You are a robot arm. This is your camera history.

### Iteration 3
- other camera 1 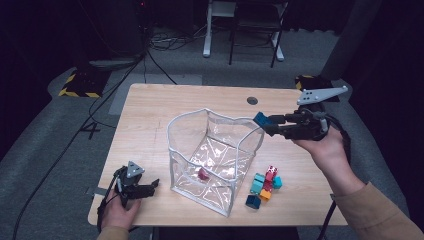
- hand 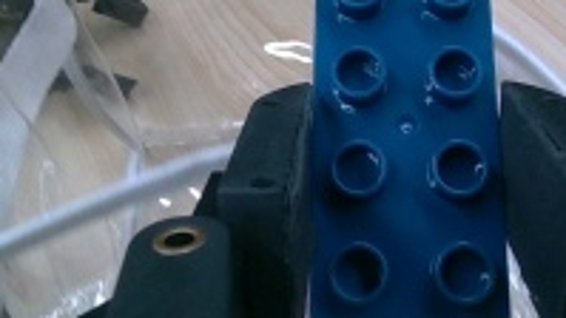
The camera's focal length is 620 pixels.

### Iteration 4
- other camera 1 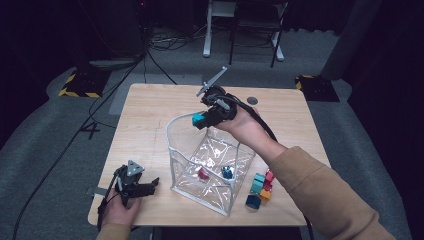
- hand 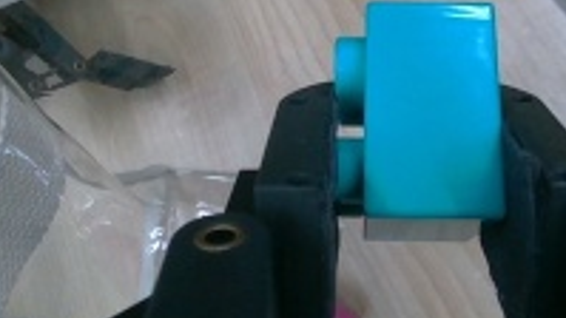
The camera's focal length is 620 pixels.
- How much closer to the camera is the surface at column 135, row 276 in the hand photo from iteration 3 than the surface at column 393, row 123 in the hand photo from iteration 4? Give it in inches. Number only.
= 1.0
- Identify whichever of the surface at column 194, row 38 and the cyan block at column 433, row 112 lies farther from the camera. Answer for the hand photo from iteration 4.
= surface at column 194, row 38
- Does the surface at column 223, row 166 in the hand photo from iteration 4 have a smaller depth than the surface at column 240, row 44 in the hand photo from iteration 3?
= yes
